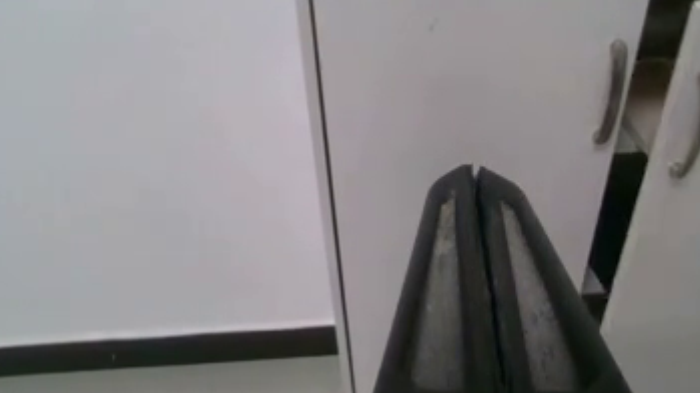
hey which is further back, the surface at <175, 71> or the surface at <233, 309>
(A) the surface at <233, 309> (B) the surface at <175, 71>
(A) the surface at <233, 309>
Of the surface at <217, 253> and the surface at <279, 5>, is the latter farther from the camera?
(A) Yes (B) No
(B) No
Camera distance of the surface at <25, 277>?
(A) 98.5 cm (B) 462.7 cm (C) 213.4 cm
(A) 98.5 cm
Distance from the surface at <217, 253> to the surface at <175, 71>?
(A) 53.5 cm (B) 28.9 cm (C) 15.6 cm
(B) 28.9 cm
What distance is the surface at <105, 29> from the camera at?
(A) 51.0 cm (B) 74.9 cm
(B) 74.9 cm
If I'm looking through this camera, how far away is the surface at <99, 133>?
(A) 152.9 cm (B) 281.2 cm (C) 516.9 cm (D) 83.2 cm
(D) 83.2 cm
